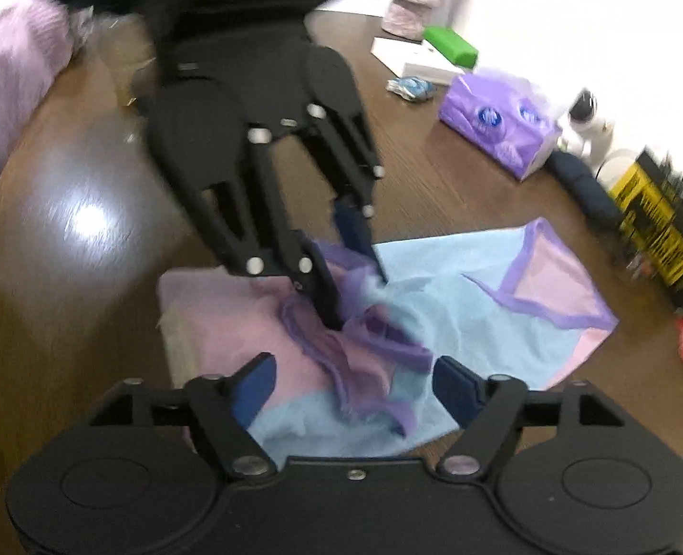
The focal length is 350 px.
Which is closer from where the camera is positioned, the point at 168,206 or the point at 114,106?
the point at 168,206

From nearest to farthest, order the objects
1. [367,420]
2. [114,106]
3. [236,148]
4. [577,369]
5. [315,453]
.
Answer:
1. [236,148]
2. [315,453]
3. [367,420]
4. [577,369]
5. [114,106]

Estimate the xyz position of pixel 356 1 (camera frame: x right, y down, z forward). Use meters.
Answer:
(0.032, -0.747, 0.762)

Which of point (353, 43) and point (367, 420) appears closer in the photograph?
point (367, 420)

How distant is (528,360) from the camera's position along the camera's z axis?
0.218m

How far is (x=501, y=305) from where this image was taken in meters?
0.239

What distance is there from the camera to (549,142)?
33.8 centimetres

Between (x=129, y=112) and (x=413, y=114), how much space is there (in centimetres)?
31.4

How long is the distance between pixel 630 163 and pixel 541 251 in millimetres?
298

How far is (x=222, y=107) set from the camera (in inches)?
4.26

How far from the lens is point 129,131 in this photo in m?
0.271

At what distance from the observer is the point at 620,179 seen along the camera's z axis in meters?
0.361

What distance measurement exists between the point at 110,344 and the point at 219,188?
0.118 metres

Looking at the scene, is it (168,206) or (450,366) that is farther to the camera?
(168,206)

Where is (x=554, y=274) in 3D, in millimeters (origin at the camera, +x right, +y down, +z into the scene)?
(184, -2, 274)

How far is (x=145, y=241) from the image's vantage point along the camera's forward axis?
0.685 feet

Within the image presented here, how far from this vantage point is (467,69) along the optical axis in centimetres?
48.6

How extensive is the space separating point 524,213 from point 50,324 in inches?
15.70

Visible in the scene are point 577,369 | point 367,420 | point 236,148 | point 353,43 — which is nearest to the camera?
point 236,148

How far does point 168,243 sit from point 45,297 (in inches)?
3.70

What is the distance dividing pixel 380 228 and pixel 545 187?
0.247m

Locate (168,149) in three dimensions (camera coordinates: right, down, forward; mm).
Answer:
(-54, -40, 98)

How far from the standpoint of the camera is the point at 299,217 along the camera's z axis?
0.247 m
